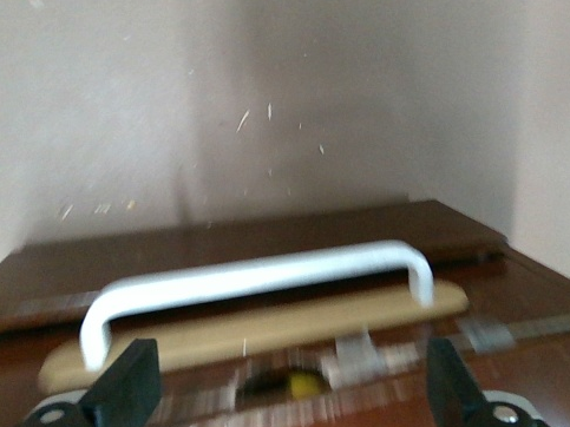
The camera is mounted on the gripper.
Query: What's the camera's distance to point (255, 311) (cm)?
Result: Around 22.7 centimeters
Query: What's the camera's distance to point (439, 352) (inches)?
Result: Around 5.4 inches
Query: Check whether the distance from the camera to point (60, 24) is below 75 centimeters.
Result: Yes
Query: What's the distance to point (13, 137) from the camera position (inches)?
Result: Around 12.6 inches
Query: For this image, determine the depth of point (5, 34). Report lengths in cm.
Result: Around 30.2 centimeters
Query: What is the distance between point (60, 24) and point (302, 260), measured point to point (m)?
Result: Around 0.234 meters
